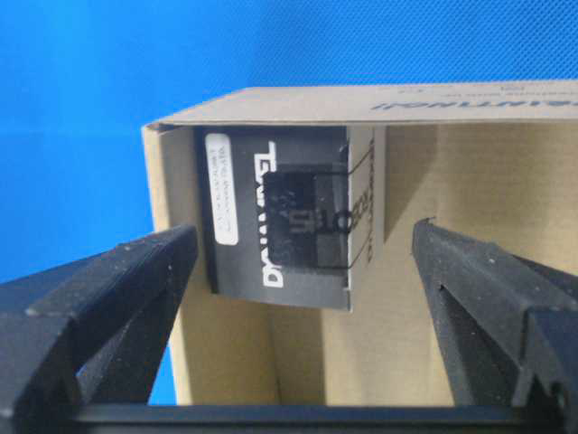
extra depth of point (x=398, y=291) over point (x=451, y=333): 9.9 cm.
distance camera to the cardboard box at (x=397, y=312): 22.9 cm.
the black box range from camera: 17.1 cm.
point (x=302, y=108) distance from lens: 16.6 cm.
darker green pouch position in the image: Not in view.
